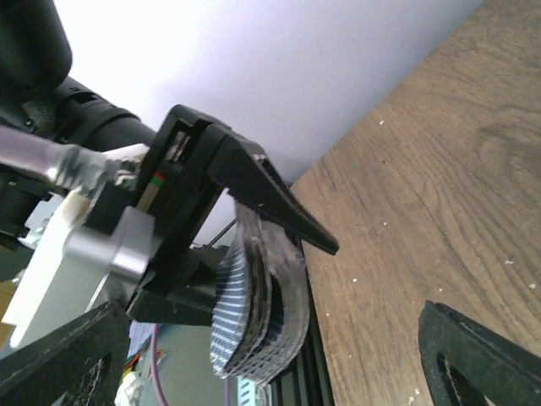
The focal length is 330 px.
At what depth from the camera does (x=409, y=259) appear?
0.356 m

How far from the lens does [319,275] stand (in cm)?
45.5

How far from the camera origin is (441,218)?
0.349m

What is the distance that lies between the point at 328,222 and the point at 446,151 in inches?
7.37

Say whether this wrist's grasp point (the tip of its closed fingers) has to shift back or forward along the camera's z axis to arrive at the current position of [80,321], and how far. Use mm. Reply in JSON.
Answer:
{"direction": "back", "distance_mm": 17}

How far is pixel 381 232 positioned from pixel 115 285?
1.189 feet

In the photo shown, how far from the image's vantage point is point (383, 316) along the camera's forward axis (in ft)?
1.135

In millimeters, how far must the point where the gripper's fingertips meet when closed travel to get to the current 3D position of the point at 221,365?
47

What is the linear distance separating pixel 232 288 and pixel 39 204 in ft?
1.320

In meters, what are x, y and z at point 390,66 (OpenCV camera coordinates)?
(0.220, -0.246, 0.590)

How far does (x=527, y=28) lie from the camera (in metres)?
0.386

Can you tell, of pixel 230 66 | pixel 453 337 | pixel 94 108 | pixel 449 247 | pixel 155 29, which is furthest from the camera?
pixel 230 66

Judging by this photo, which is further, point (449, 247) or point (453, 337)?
point (449, 247)

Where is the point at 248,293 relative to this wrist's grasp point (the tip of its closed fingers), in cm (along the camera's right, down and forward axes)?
(-0.9, 0.0, 3.0)

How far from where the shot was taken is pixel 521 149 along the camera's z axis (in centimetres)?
31.8

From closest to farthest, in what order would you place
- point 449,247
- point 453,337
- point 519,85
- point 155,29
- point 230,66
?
point 453,337
point 449,247
point 519,85
point 155,29
point 230,66

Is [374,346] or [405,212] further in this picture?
[405,212]

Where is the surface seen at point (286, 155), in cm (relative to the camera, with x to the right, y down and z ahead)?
(3.6, -9.9, 69.0)

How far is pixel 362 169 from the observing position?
19.57 inches

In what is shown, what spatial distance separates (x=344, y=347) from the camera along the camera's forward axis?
365 mm

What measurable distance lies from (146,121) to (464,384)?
645 mm

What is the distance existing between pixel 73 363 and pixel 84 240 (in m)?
0.033

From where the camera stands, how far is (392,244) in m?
0.384

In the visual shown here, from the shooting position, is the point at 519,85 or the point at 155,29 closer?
the point at 519,85

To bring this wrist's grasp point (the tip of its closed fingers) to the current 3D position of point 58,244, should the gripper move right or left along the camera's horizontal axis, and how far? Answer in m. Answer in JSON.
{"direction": "left", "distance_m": 0.059}

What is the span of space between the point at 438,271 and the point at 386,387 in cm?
12.1

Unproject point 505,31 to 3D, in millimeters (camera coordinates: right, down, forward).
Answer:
(296, -215, 410)
